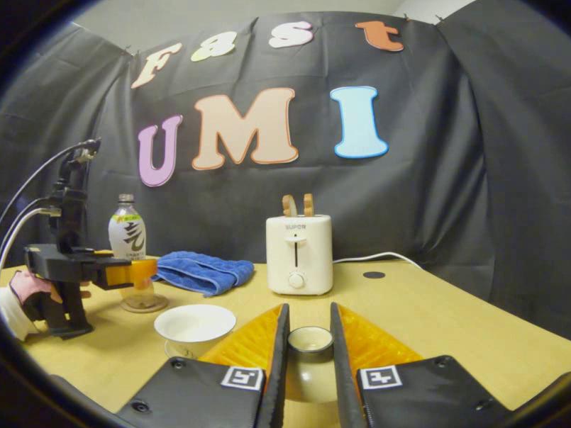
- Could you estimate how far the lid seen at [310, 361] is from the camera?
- 9.8 centimeters
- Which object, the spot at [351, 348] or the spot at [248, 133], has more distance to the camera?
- the spot at [248, 133]
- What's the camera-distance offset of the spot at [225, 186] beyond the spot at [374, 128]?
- 11.5 centimeters
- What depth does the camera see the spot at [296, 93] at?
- 73.0 centimeters
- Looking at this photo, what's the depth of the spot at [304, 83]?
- 72.2 centimeters
